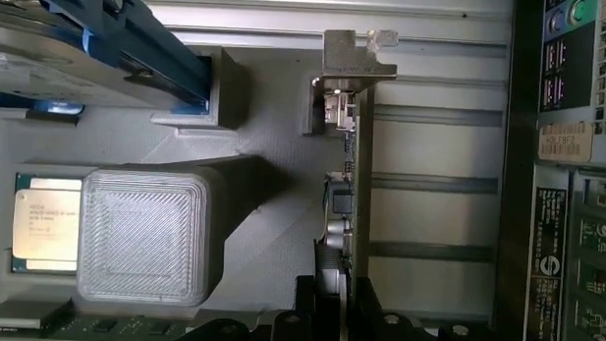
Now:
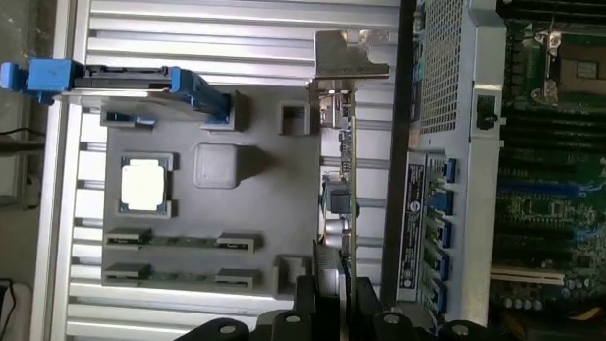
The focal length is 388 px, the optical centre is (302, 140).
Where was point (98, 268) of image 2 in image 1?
out of view
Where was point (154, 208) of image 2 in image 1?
[73, 267]
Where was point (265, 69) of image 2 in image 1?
[276, 20]
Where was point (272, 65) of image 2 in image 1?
[288, 13]
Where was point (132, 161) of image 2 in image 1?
[34, 181]
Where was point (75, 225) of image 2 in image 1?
out of view
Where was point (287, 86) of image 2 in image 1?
[314, 50]
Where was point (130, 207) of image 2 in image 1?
[29, 265]
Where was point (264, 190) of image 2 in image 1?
[274, 232]
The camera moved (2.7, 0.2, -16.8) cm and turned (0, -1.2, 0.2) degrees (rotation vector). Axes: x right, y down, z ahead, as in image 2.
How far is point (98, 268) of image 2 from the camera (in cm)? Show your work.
Match in image 1: out of view, so can't triangulate
Depth by eye ≈ 39.5 cm
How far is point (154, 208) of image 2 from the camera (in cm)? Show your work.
Match in image 1: (73, 267)
Lens distortion: small
Corrected for the turn = (73, 267) rotated by (0, 1.2, -0.2) degrees = (84, 266)
Disparity in x = 84 - 154 = -70 px
Pixels from centre = 84 - 302 = -218 px
Depth = (focal length · move right - pixels from centre · move ahead) / disparity = (388 · 2.7 - (-218) · (-16.8)) / (-70) = (1047.6 - 3662.4) / (-70) = -2614.8 / (-70) = 37.4 cm
